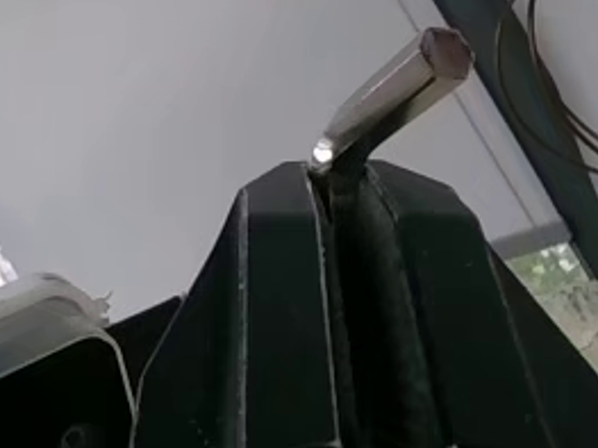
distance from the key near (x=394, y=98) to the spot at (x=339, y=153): 8mm
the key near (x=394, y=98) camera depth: 87mm
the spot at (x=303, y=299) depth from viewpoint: 72mm
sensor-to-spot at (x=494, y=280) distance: 74mm
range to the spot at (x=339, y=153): 89mm
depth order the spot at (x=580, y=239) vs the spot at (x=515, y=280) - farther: The spot at (x=580, y=239)
